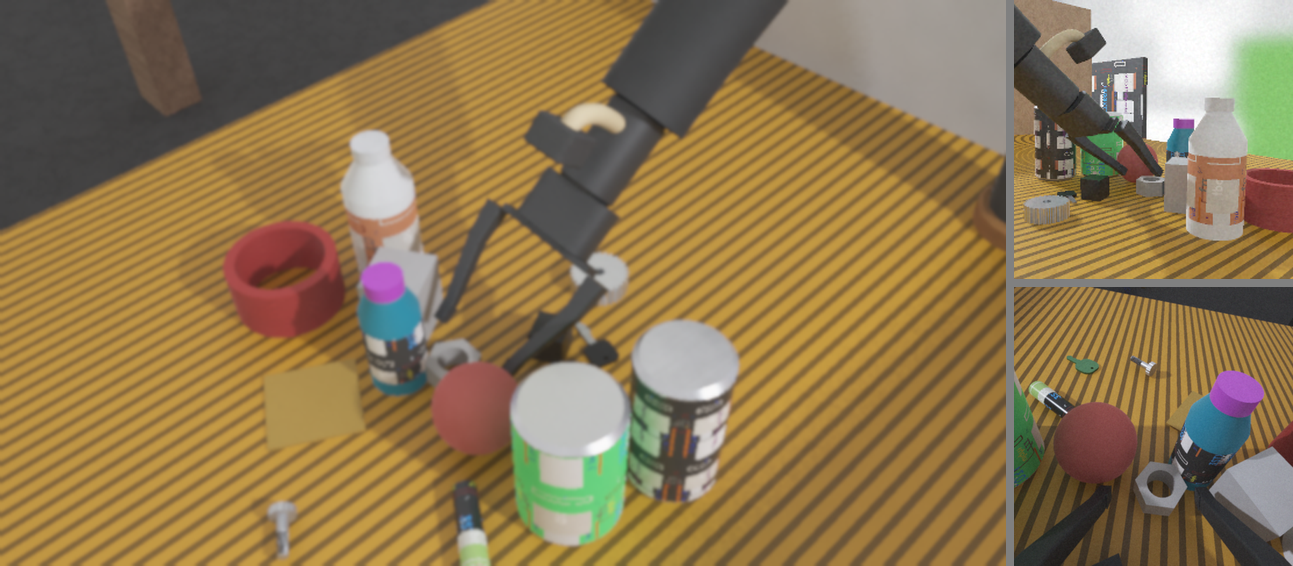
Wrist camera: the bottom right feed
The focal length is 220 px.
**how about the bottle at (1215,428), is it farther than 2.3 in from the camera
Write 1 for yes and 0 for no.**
1

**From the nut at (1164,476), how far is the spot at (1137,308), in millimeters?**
Between the nut at (1164,476) and the spot at (1137,308), the distance is 369 mm.

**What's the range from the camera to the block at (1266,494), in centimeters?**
Measured from the camera, the block at (1266,494) is 14.6 cm away.

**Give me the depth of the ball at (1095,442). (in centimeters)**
The ball at (1095,442) sits 14.8 cm from the camera.

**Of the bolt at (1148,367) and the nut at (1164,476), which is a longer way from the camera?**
Of the bolt at (1148,367) and the nut at (1164,476), the more remote from the camera is the bolt.

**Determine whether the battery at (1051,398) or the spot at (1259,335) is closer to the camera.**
The nearer to the camera, of the battery at (1051,398) and the spot at (1259,335), is the battery at (1051,398).

